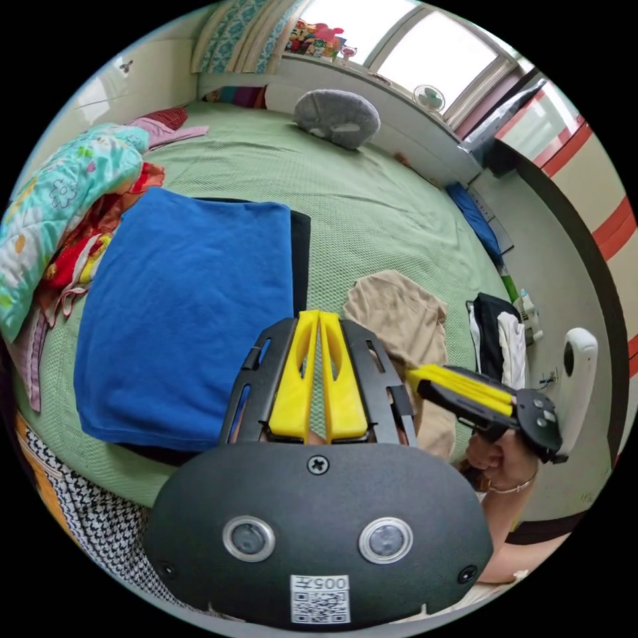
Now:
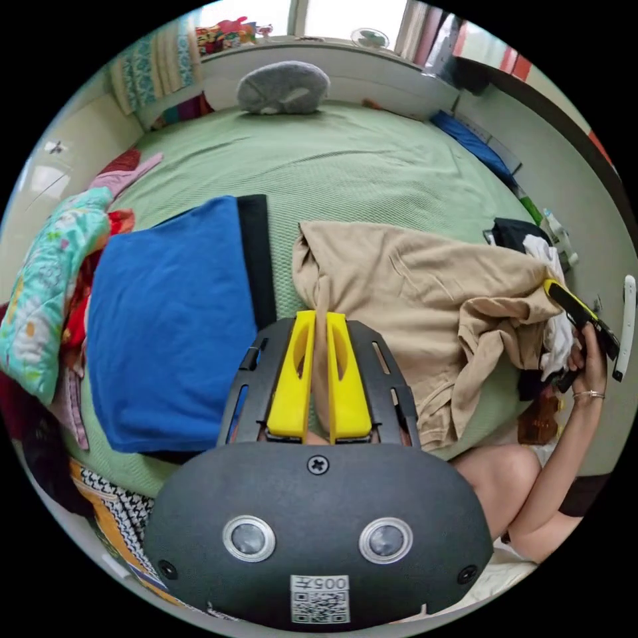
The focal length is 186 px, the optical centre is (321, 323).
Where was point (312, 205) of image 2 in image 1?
[344, 242]
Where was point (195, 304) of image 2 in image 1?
[236, 298]
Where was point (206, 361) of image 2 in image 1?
[240, 358]
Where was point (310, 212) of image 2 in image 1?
[341, 247]
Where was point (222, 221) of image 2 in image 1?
[278, 228]
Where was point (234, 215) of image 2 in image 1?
[289, 227]
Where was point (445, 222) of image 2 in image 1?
[439, 288]
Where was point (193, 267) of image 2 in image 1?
[240, 260]
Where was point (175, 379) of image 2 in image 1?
[196, 369]
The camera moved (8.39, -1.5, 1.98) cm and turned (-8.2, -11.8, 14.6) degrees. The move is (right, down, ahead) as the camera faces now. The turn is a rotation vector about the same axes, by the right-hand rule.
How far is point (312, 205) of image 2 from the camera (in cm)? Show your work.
In image 1: (344, 242)
Lens distortion: too large to triangulate
Depth: about 30.7 cm
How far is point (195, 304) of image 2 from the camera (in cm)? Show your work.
In image 1: (236, 298)
Lens distortion: too large to triangulate
Depth: about 18.4 cm
